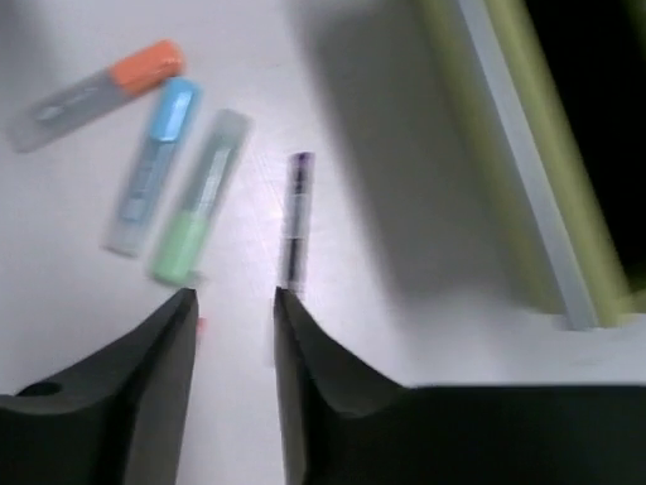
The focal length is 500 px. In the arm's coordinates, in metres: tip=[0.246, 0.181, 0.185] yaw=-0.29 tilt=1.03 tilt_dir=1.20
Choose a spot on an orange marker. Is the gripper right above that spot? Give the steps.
Orange marker: pixel (134, 75)
Spot straight below the gripper: (209, 307)
Error right in the picture ≈ -0.051 m
Error up in the picture ≈ 0.144 m
Picture right, in the arm's axes = (cos(yaw), sin(yaw)) = (cos(-0.29), sin(-0.29)) = (0.958, -0.286)
Picture up, in the arm's axes = (-sin(yaw), cos(yaw)) = (0.286, 0.958)
Move = error right × picture right + error up × picture up = -0.051 × (0.958, -0.286) + 0.144 × (0.286, 0.958) = (-0.008, 0.153) m
New position = tip + move = (0.246, 0.181) + (-0.008, 0.153) = (0.238, 0.334) m
Length of the move = √((-0.008)² + 0.153²) = 0.153 m
Lined up (within 0.02 m)? 0.153 ≥ 0.02, so no
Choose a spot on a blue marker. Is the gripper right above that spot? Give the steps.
Blue marker: pixel (182, 94)
Spot straight below the gripper: (209, 307)
Error right in the picture ≈ -0.021 m
Error up in the picture ≈ 0.135 m
Picture right, in the arm's axes = (cos(yaw), sin(yaw)) = (cos(-0.29), sin(-0.29)) = (0.958, -0.286)
Picture up, in the arm's axes = (-sin(yaw), cos(yaw)) = (0.286, 0.958)
Move = error right × picture right + error up × picture up = -0.021 × (0.958, -0.286) + 0.135 × (0.286, 0.958) = (0.018, 0.135) m
New position = tip + move = (0.246, 0.181) + (0.018, 0.135) = (0.264, 0.316) m
Length of the move = √(0.018² + 0.135²) = 0.136 m
Lined up (within 0.02 m)? 0.136 ≥ 0.02, so no
